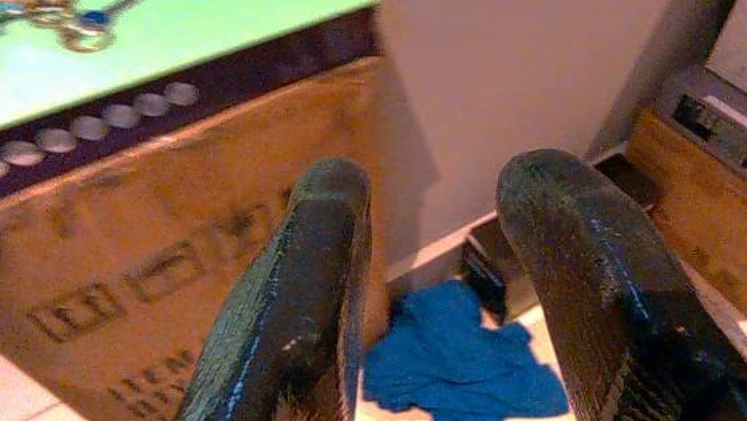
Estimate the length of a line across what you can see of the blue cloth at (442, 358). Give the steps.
Real size ~ 21.4 cm
Edge pixels: (391, 325), (529, 416)
Apparent size = sqrt((529 - 391)**2 + (416 - 325)**2) = 165 px
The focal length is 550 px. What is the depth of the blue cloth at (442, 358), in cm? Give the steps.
Depth = focal length * real size / apparent size = 550 * 21.4 / 165 = 71.3 cm
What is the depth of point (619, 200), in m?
0.08
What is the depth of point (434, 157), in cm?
64.2
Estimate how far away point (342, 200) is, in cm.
8.0
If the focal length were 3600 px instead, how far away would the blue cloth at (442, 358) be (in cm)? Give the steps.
Depth = focal length * real size / apparent size = 3600 * 21.4 / 165 = 466.9 cm
